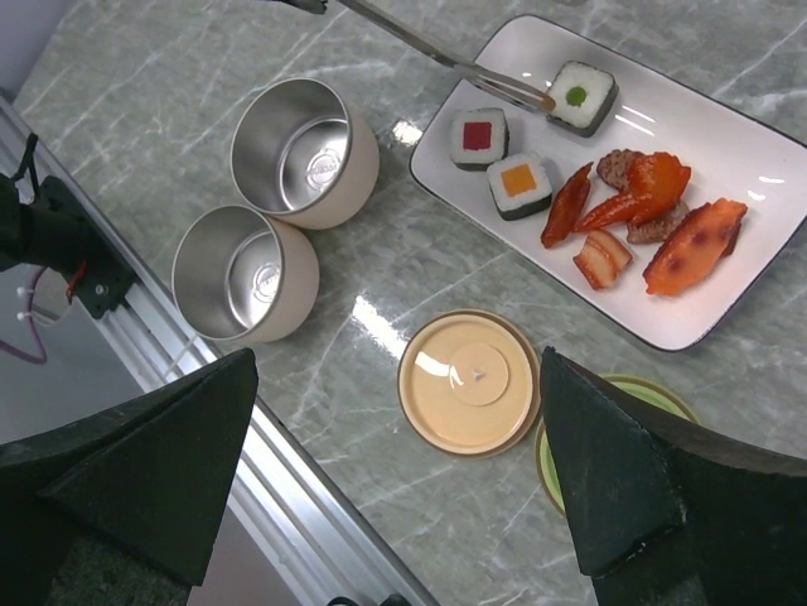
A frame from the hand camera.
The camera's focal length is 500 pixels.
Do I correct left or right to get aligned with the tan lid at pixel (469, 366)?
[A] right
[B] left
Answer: [A] right
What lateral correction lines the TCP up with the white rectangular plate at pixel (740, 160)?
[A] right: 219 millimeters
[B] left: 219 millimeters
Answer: [A] right: 219 millimeters
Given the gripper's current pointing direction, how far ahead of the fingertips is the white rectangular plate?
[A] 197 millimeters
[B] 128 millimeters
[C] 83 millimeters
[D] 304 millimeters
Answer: [A] 197 millimeters
